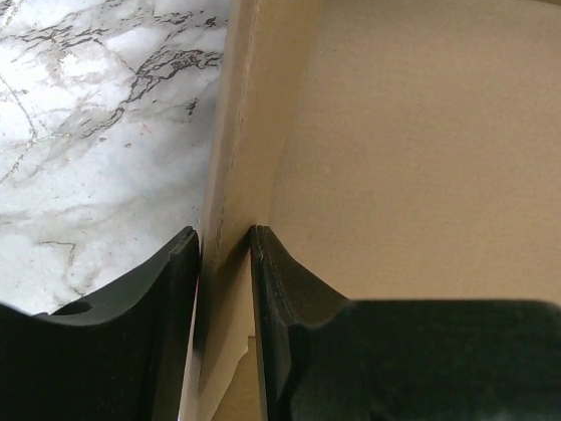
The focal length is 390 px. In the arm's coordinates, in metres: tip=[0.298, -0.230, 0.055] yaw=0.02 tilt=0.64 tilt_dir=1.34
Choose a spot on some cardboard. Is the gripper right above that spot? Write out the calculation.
Cardboard: pixel (387, 122)
Going straight down, the gripper lands at: (224, 234)
Offset right in the picture ≈ 0.070 m
Offset up in the picture ≈ 0.040 m
Picture right, in the arm's axes = (cos(yaw), sin(yaw)) = (cos(0.02), sin(0.02)) = (1.000, 0.020)
Picture up, in the arm's axes = (-sin(yaw), cos(yaw)) = (-0.020, 1.000)
Move = offset right * picture right + offset up * picture up = 0.070 * (1.000, 0.020) + 0.040 * (-0.020, 1.000) = (0.069, 0.041) m
Goal = tip + move = (0.298, -0.230) + (0.069, 0.041) = (0.367, -0.189) m
Length of the move = sqrt(0.069^2 + 0.041^2) = 0.080 m
Lined up (within 0.02 m)? 0.080 >= 0.02, so no
